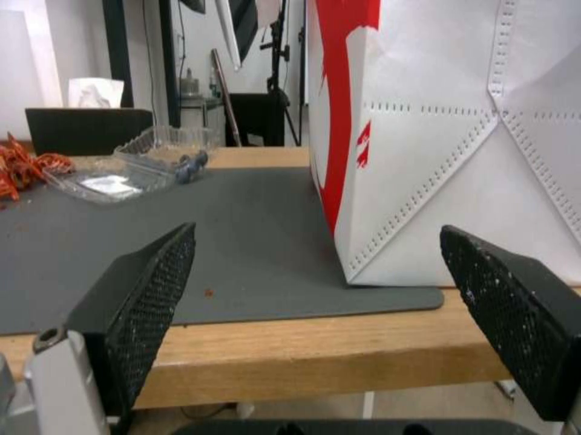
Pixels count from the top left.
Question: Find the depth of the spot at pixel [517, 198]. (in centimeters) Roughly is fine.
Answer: 19

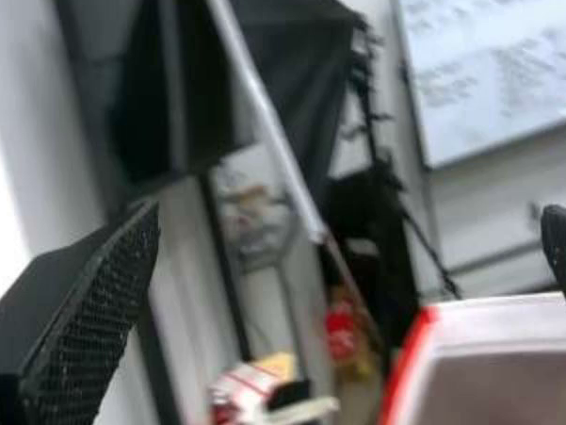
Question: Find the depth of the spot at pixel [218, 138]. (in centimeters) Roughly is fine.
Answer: 118

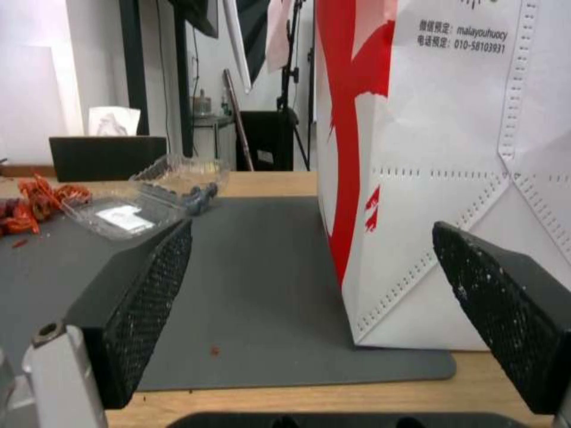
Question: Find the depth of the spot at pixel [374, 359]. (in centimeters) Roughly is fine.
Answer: 19

